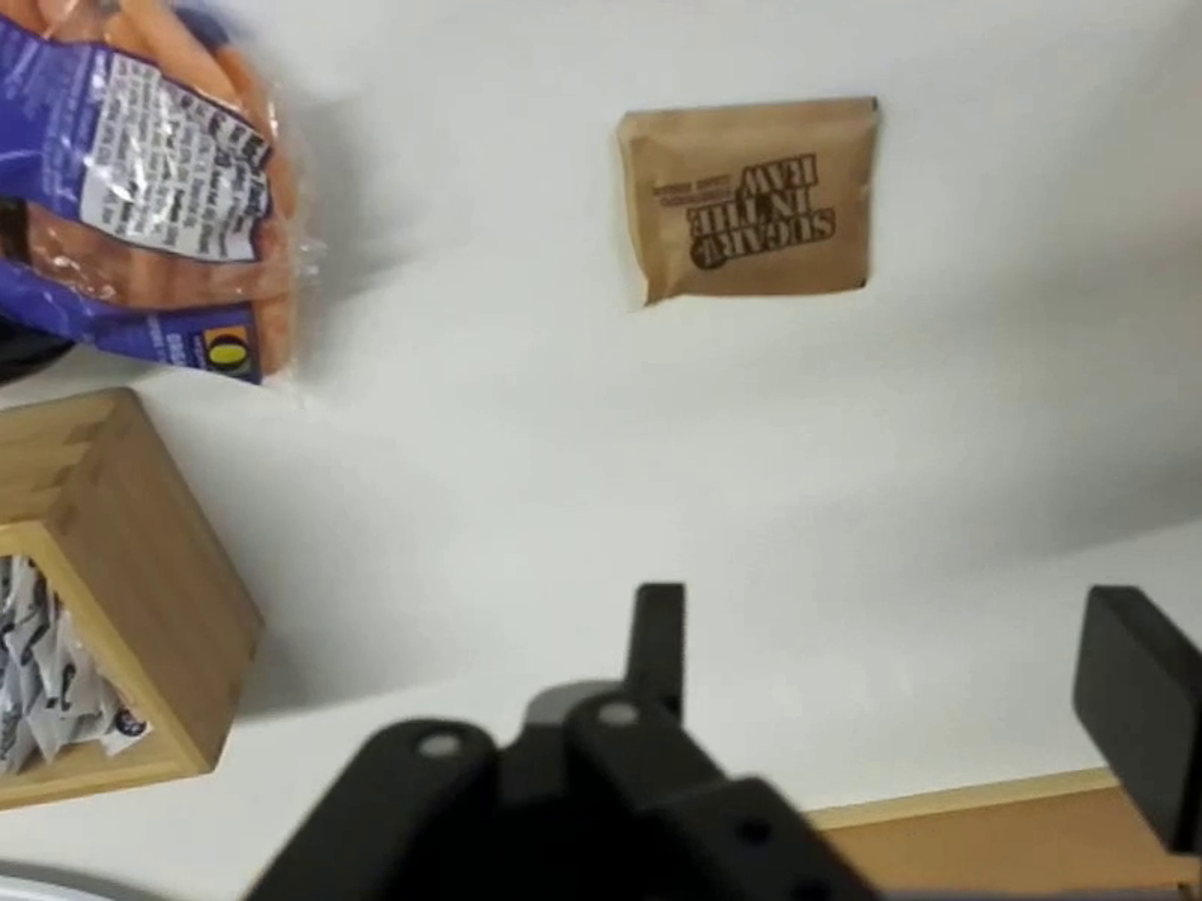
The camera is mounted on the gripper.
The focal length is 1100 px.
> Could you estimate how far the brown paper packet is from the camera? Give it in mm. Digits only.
286
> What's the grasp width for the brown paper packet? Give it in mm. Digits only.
64
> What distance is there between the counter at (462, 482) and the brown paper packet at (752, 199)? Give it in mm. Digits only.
124
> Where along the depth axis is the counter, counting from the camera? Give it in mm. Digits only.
341
